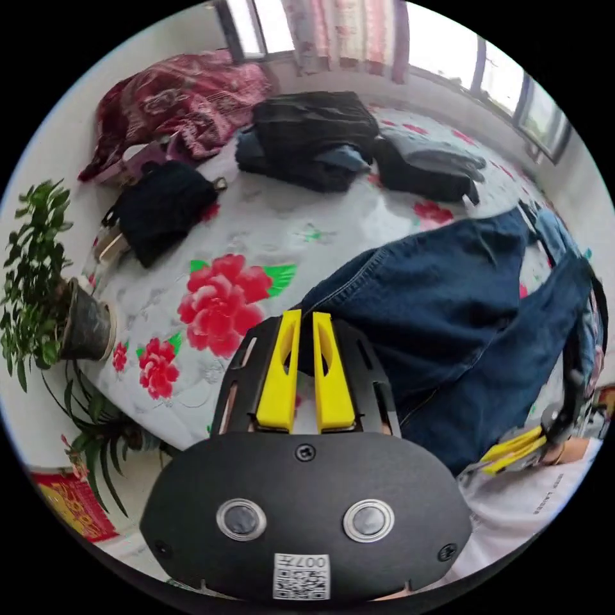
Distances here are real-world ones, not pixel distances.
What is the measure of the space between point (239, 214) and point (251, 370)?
0.368 meters

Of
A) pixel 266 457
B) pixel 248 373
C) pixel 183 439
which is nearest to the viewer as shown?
pixel 266 457

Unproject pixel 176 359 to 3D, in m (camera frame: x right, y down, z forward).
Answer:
(-0.235, 0.084, 0.261)

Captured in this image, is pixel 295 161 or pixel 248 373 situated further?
pixel 295 161

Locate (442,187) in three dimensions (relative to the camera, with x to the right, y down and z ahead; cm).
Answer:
(32.0, -29.8, 29.7)

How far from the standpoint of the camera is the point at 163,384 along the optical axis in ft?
0.810

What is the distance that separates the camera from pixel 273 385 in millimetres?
73

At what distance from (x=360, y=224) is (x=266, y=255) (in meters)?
0.186

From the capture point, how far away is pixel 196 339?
0.269 meters

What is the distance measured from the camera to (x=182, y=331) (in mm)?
274

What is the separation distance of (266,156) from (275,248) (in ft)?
0.754

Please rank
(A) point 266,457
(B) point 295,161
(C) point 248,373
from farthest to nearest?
1. (B) point 295,161
2. (C) point 248,373
3. (A) point 266,457

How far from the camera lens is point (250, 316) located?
0.273 m

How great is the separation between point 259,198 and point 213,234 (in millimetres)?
129

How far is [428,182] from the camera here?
300 millimetres

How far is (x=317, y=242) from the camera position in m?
0.304

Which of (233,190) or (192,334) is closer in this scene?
(192,334)

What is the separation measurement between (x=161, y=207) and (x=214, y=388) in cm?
40.2

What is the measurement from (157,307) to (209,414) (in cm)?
23.6

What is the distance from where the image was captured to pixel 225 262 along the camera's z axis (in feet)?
0.995

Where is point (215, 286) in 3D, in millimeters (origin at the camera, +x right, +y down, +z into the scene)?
(-166, -46, 292)

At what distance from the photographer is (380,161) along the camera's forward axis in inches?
13.26
